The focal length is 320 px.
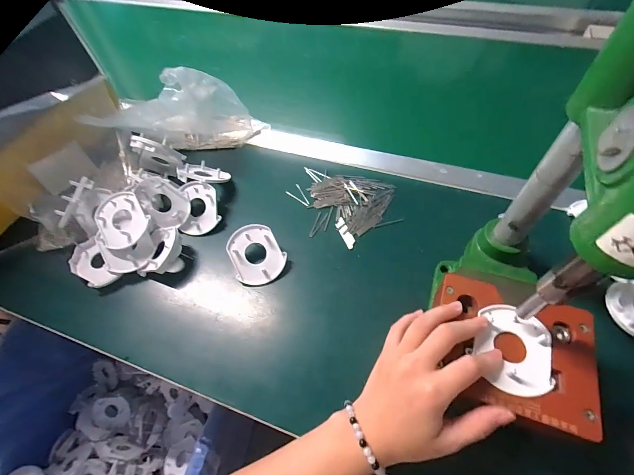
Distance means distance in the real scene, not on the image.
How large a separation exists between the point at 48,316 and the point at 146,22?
46.58 inches

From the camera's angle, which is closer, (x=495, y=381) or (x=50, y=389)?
(x=495, y=381)

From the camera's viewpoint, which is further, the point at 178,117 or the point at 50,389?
the point at 50,389

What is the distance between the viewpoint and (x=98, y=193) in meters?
0.432

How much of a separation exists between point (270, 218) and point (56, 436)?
64.6 centimetres

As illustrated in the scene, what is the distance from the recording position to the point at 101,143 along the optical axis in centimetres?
50.6

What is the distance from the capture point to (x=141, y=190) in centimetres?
40.9

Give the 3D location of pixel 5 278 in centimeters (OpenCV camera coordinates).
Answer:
(-38.4, 5.1, 39.6)

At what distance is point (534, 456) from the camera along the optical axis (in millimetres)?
350

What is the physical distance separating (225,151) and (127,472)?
609 millimetres

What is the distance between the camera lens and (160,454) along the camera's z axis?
62.4 cm

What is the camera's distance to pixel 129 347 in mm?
338

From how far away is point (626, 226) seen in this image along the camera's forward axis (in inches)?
5.69

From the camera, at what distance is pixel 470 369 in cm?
23.5

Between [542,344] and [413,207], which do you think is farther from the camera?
[413,207]

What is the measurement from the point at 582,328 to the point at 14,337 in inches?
29.11

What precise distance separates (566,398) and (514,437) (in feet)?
0.540

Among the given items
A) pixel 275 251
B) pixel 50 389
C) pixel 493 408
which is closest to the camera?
pixel 493 408

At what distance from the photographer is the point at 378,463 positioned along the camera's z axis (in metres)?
0.236

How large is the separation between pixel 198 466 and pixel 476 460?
34.4 centimetres

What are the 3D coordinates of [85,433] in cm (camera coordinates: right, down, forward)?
(-43.7, 37.0, 60.8)

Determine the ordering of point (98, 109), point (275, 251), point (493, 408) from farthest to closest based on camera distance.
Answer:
1. point (98, 109)
2. point (275, 251)
3. point (493, 408)

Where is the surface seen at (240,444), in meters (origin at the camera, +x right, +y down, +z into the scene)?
(-0.106, 0.288, 0.448)
